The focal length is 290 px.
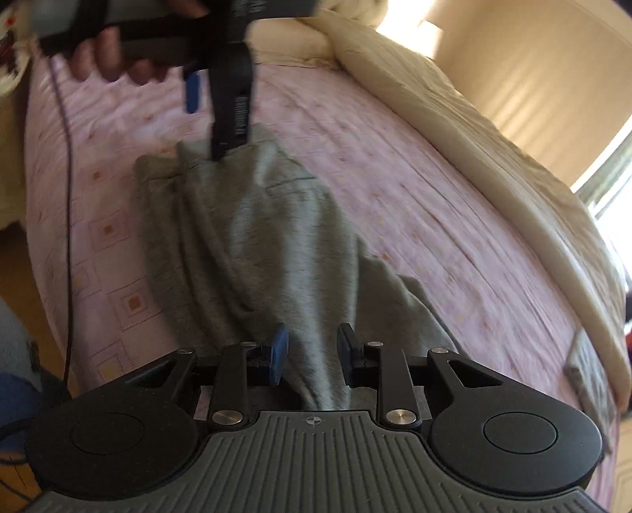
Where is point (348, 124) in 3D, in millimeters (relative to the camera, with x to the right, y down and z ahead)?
(68, -279, 532)

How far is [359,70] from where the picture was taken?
75.6 cm

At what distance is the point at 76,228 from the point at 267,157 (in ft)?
0.656

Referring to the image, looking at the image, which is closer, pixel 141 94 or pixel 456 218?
pixel 141 94

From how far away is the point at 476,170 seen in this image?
665 millimetres

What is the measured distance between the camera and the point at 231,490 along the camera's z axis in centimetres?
3.7

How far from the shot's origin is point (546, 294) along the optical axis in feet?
1.734

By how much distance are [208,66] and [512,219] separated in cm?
76.4

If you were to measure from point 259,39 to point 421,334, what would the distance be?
762mm

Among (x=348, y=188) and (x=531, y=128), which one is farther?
(x=531, y=128)

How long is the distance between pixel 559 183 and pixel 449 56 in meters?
1.569

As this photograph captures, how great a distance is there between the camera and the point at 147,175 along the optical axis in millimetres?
241

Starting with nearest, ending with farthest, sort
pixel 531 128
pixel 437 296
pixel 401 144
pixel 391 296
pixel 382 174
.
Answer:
pixel 391 296 < pixel 437 296 < pixel 382 174 < pixel 401 144 < pixel 531 128

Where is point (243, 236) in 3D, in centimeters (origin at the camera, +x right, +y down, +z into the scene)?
(-5.2, -2.2, 21.6)

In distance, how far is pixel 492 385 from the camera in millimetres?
67

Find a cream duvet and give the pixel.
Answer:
(454,118)

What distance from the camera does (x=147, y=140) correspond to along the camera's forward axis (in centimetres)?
29.2

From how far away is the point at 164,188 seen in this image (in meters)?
0.239
